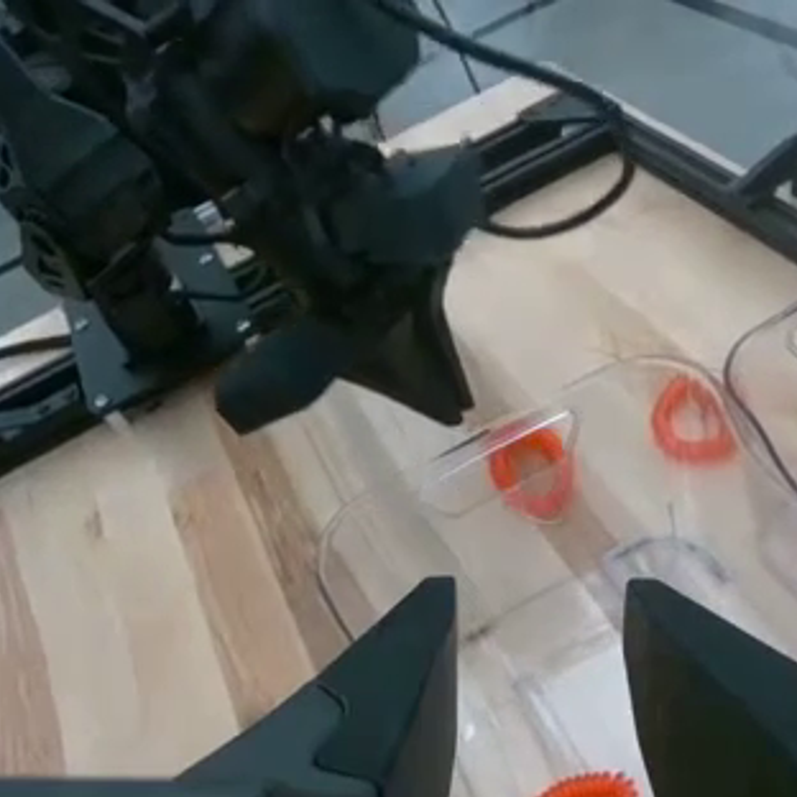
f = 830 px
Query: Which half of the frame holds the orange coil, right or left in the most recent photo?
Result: right
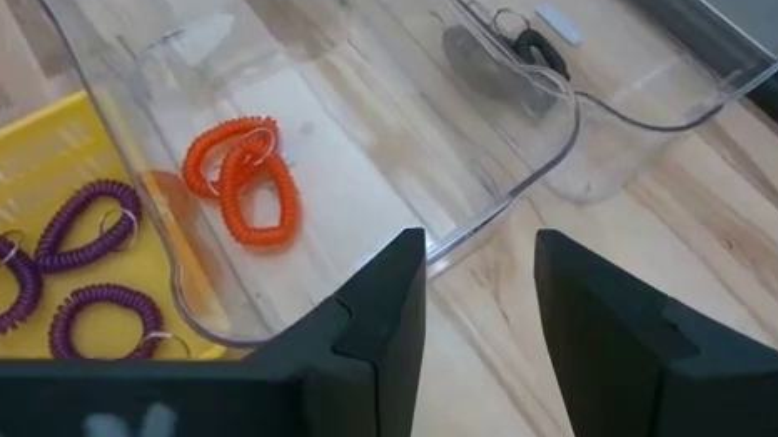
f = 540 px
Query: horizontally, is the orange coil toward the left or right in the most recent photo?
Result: left
